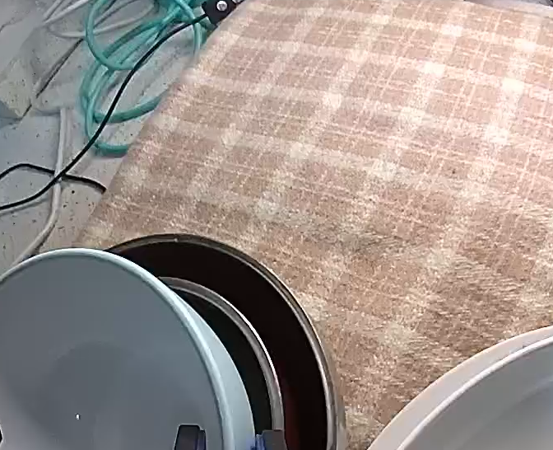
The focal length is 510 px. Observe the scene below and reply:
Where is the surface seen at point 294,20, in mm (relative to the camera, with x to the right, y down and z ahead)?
(15, -146, 340)

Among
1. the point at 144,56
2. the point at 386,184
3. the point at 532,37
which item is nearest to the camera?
the point at 386,184

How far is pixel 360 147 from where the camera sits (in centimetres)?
26.5

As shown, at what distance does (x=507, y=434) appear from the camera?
0.142 m

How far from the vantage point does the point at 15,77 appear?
456 millimetres

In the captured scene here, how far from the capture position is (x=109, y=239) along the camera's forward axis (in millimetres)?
298

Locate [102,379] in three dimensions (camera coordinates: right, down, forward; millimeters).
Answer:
(-56, 49, 152)

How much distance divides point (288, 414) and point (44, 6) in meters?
0.503

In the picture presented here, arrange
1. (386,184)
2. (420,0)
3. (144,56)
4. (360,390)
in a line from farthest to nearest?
(144,56) > (420,0) > (386,184) > (360,390)

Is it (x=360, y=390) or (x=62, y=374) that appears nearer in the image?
(x=62, y=374)

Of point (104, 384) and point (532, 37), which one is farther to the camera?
point (532, 37)

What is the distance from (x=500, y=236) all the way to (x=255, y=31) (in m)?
0.223

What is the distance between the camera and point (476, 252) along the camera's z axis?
213 mm

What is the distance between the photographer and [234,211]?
0.899 ft

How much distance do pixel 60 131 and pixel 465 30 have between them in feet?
1.109

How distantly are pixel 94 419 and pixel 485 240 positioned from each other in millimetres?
176

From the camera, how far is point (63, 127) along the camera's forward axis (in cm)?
42.3

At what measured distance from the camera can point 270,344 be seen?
15.5cm

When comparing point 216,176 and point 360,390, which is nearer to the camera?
point 360,390

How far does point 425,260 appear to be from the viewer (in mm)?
221

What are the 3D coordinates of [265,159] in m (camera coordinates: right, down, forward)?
(-0.006, -0.037, 0.283)

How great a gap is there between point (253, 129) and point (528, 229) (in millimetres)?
163

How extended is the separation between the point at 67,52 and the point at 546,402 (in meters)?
0.532
